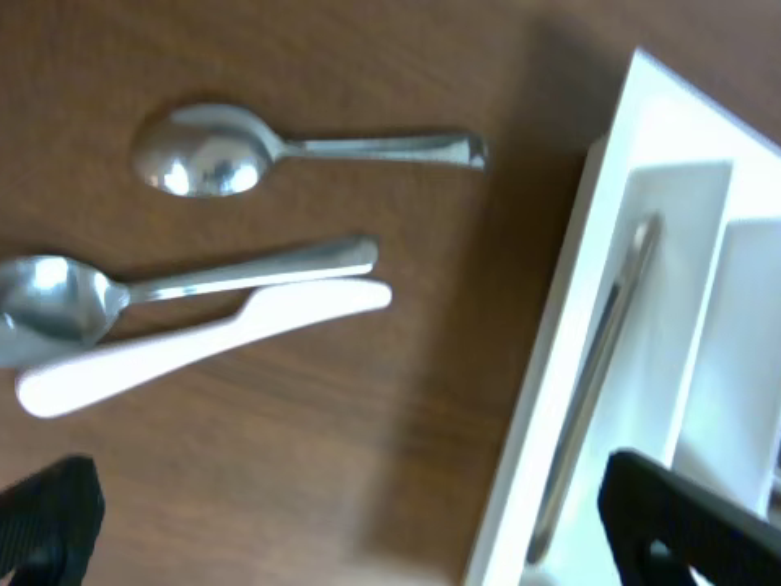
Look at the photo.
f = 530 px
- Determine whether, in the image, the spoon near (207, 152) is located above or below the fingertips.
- above
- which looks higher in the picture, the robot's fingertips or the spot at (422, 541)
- the robot's fingertips
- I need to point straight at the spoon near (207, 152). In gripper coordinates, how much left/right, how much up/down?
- left 6.9 centimeters, up 2.3 centimeters
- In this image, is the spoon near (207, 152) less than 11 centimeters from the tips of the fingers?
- no
